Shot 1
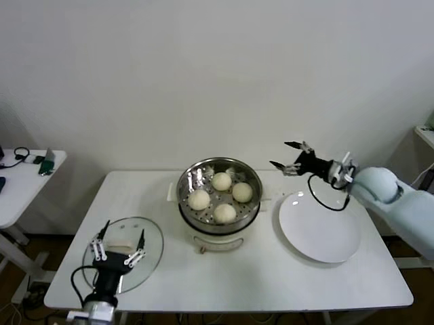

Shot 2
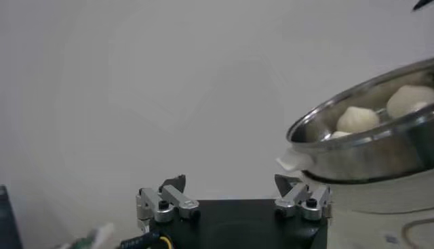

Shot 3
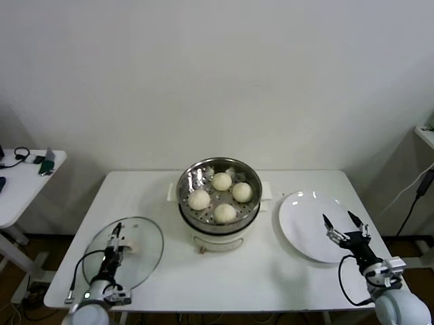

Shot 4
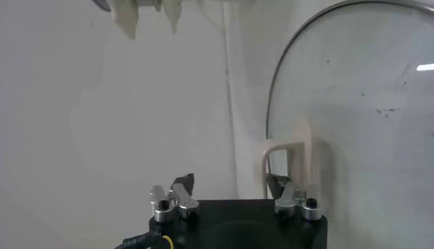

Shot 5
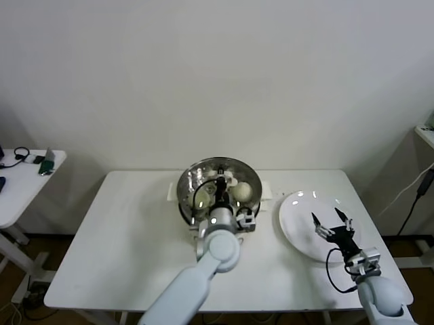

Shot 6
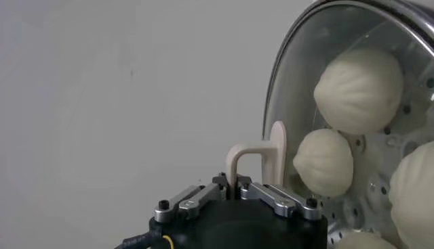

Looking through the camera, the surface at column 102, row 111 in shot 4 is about 566 mm away.
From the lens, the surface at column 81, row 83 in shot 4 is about 547 mm away.
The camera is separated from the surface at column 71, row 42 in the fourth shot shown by 529 mm.
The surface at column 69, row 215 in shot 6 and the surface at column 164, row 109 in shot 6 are 316 mm apart.
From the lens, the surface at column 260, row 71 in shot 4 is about 356 mm away.
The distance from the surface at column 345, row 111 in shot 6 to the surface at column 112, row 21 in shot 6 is 459 mm.
